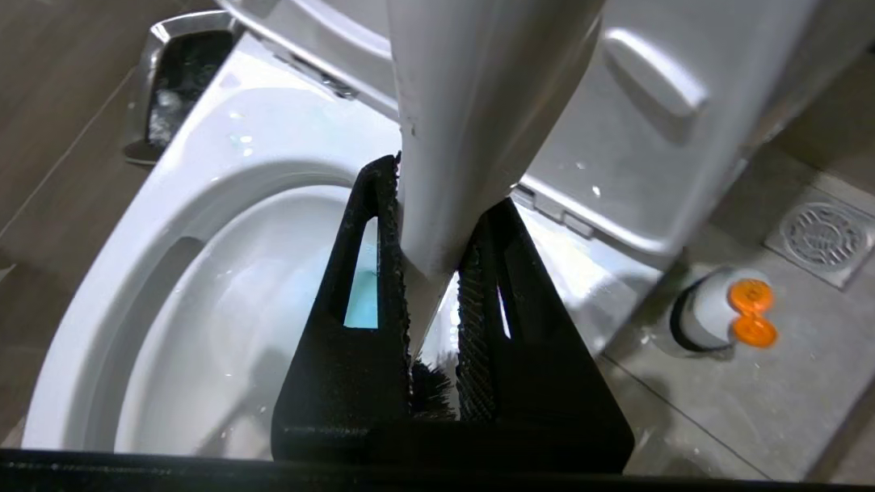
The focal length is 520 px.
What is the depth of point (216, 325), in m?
0.551
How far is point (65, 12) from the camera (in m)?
0.655
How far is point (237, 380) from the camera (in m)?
0.537
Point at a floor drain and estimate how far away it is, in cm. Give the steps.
Pixel: (826, 234)
Endpoints: (805, 268), (844, 203)
Apparent size = sqrt((844 - 805)^2 + (268 - 203)^2) = 76 px
Physical size ≈ 9.9 cm
Distance from the camera = focal length * physical size / apparent size = 520 * 9.9 / 76 = 67.7 cm
